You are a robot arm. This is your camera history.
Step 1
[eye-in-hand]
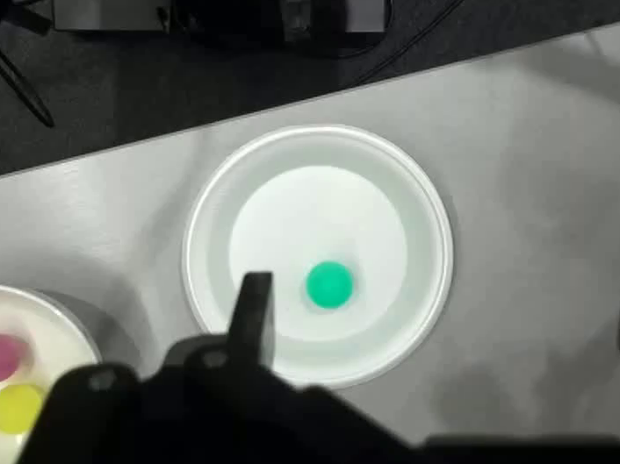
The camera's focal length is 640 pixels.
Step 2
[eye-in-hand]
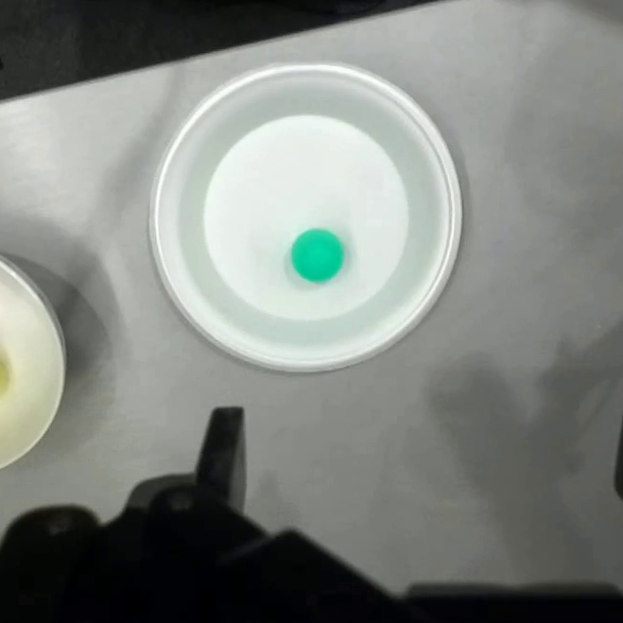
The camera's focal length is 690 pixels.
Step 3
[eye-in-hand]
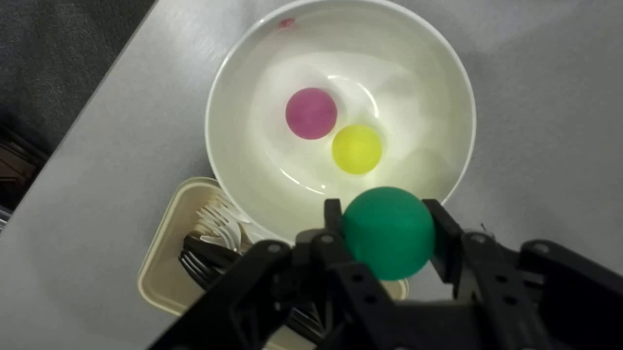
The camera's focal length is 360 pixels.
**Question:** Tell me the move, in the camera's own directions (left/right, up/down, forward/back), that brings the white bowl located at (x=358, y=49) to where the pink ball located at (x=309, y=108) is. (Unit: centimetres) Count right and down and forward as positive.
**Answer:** [-4, 4, 0]

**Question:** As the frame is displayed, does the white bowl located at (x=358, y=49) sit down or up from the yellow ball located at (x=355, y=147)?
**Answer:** up

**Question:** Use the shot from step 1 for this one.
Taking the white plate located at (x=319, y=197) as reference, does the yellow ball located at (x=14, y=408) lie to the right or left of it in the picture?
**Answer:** left

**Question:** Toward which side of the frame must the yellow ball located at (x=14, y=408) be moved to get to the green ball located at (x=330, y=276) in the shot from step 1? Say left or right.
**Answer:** right

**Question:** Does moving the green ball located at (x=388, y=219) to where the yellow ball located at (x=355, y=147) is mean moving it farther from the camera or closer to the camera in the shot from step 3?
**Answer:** farther

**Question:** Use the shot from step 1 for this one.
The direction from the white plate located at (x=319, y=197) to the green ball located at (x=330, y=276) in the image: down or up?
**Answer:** down

